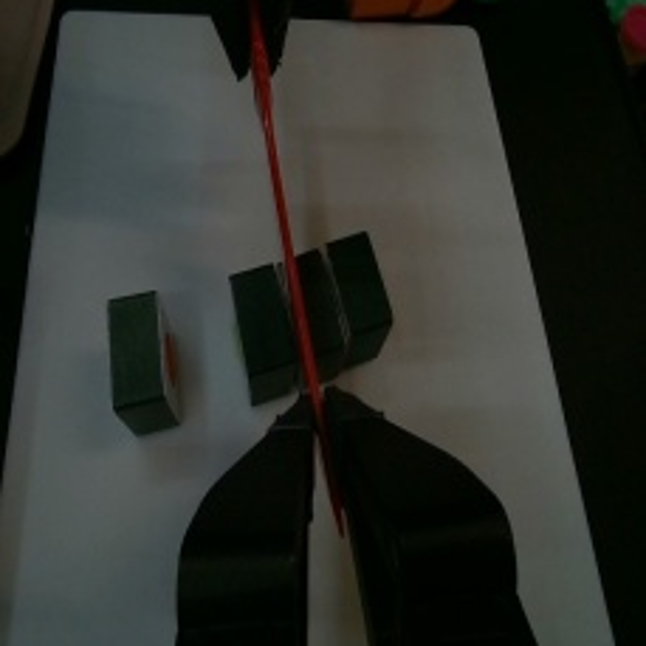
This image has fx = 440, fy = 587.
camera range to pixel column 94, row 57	23.2 centimeters.
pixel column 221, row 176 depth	21.5 centimeters.
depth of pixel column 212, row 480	16.9 centimeters.
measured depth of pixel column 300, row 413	12.1 centimeters.
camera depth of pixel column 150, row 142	21.8 centimeters.
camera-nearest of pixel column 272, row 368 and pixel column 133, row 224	Pixel column 272, row 368.
